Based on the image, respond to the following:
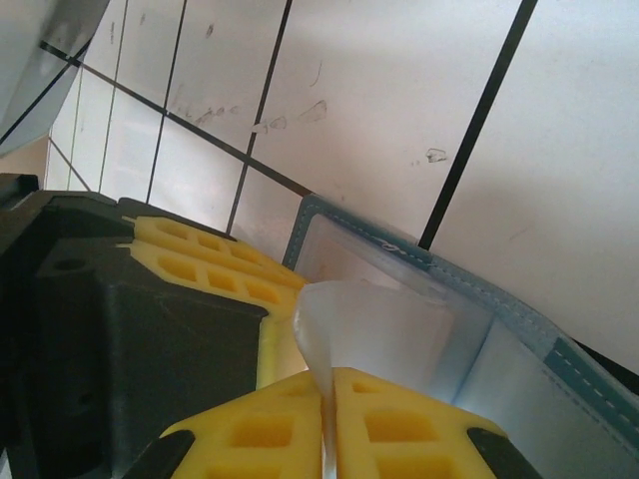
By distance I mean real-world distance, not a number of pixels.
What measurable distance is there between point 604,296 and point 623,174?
0.089 ft

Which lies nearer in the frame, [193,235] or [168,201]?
[193,235]

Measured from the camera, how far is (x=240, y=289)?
0.329 feet

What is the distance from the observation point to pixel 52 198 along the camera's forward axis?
0.105 m

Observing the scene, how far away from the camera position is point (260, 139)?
177 mm

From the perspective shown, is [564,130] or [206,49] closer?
[564,130]

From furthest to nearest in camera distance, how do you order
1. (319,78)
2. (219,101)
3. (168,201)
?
(168,201)
(219,101)
(319,78)

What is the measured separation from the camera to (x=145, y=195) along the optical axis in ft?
0.877

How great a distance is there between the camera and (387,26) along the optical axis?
12.8cm

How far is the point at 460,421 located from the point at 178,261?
7.2 centimetres

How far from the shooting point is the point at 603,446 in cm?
8.6

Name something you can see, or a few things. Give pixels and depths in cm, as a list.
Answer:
- card holder [559, 354]: 9.2 cm

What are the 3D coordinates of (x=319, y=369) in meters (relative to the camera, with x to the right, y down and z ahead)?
(0.000, 0.028, 0.087)

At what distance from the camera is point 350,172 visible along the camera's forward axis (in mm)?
140

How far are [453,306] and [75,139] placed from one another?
41.7 centimetres

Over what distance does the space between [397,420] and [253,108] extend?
151 mm

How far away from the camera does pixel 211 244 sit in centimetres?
12.6

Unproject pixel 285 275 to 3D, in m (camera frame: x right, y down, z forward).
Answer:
(-0.011, 0.011, 0.129)
